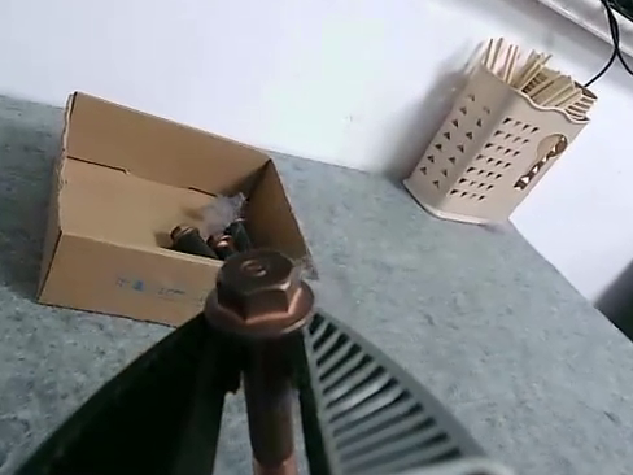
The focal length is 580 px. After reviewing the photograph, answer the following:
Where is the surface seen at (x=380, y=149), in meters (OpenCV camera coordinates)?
(0.074, -0.102, 0.683)

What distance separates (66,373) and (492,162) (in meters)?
0.534

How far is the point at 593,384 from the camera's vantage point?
1.727 ft

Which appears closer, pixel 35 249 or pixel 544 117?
pixel 35 249

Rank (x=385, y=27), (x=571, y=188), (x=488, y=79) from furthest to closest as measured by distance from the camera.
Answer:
(x=571, y=188), (x=488, y=79), (x=385, y=27)

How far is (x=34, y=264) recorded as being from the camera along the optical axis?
315mm

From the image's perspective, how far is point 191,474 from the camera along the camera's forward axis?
88mm

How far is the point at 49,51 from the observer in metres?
0.433

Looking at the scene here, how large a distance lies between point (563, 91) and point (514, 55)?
6.9 cm

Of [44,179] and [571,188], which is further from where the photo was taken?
[571,188]

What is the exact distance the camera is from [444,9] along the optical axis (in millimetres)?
595

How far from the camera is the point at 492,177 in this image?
692mm

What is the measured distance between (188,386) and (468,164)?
0.598 meters

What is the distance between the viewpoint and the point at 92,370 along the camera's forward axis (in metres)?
0.280

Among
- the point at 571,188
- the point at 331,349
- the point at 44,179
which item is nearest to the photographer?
the point at 331,349

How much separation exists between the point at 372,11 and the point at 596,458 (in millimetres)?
416

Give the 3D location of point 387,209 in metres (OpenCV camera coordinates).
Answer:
(0.074, -0.029, 0.620)

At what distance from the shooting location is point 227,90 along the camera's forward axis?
53.3 cm

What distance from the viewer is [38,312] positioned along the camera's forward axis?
290 mm

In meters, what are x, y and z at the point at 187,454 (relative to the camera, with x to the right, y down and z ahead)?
(-0.019, 0.033, 0.088)

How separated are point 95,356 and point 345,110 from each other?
0.410m

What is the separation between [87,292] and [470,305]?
1.148 feet

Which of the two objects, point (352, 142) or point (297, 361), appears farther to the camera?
point (352, 142)
